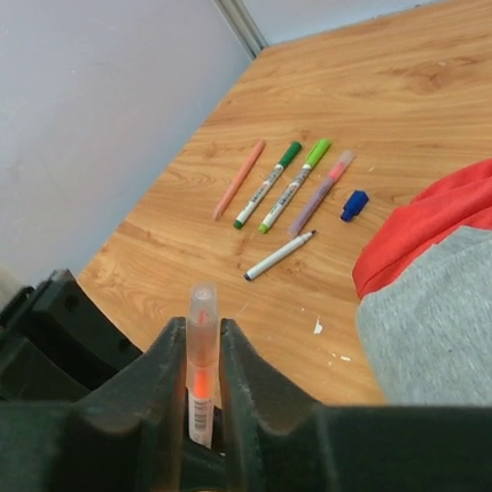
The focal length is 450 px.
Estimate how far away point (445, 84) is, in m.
0.47
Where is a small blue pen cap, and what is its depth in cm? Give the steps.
Pixel: (353, 204)
Opposite edges: (343, 220), (364, 192)
Size in pixels = √((364 - 343)² + (220 - 192)²) = 35 px
Real size ≈ 3.5 cm
Depth = focal length × real size / size in pixels = 450 × 3.5 / 35 = 45.0 cm
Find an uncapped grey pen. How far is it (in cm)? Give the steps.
Pixel: (279, 257)
Opposite edges: (245, 278), (312, 231)
Size in pixels = √((312 - 245)² + (278 - 231)²) = 82 px
Real size ≈ 8.5 cm
Depth = focal length × real size / size in pixels = 450 × 8.5 / 82 = 46.6 cm
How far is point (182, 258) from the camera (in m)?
0.58
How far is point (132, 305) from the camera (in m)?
0.59
